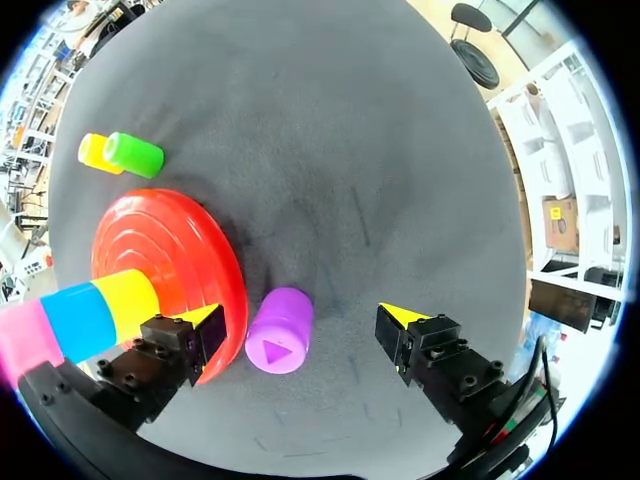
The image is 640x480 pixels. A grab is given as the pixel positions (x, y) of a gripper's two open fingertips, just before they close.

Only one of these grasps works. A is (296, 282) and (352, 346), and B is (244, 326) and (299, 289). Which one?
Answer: B

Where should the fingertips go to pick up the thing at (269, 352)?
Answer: [[242, 307], [326, 334]]

